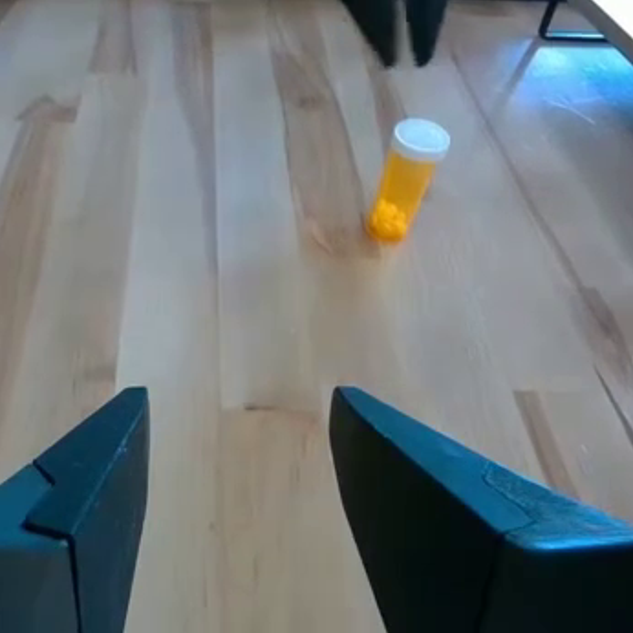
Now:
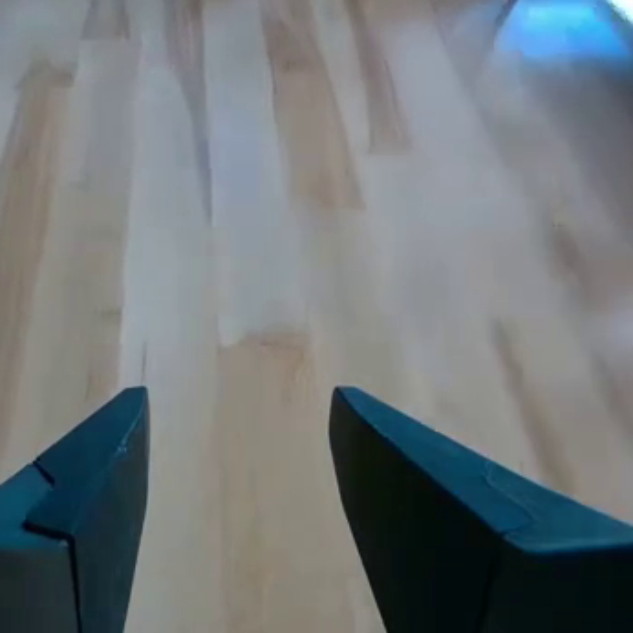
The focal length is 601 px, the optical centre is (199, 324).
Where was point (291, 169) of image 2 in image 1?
[303, 214]
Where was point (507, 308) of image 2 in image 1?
[535, 374]
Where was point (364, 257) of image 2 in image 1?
[380, 313]
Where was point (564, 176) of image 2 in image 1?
[592, 230]
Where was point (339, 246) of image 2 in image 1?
[353, 300]
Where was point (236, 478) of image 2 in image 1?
[236, 564]
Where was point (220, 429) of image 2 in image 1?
[219, 505]
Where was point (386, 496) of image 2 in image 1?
on the gripper
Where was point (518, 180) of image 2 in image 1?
[543, 233]
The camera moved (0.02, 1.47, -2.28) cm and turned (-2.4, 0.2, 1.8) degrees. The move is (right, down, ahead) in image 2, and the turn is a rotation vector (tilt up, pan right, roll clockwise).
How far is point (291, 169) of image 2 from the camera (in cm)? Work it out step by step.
Match in image 1: (303, 214)
Lens distortion: small
With the camera's turn undone = (303, 214) rotated by (2.4, -0.2, -1.8) degrees = (298, 185)
Disparity in y = 185 − 169 = 16 px
Pixels from centre = 185 − 324 = -139 px
Depth = (focal length × move down − pixels from centre × move ahead) / disparity = (601 × 1.47 − (-139) × (-2.28)) / 16 = (883.47 − 316.92) / 16 = 566.55 / 16 = 35.4 cm
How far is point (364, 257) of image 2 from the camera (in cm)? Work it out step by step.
Match in image 1: (380, 313)
Lens distortion: small
With the camera's turn undone = (380, 313) rotated by (2.4, -0.2, -1.8) degrees = (377, 282)
Disparity in y = 282 − 257 = 25 px
Pixels from centre = 282 − 324 = -42 px
Depth = (focal length × move down − pixels from centre × move ahead) / disparity = (601 × 1.47 − (-42) × (-2.28)) / 25 = (883.47 − 95.76) / 25 = 787.71 / 25 = 31.5 cm
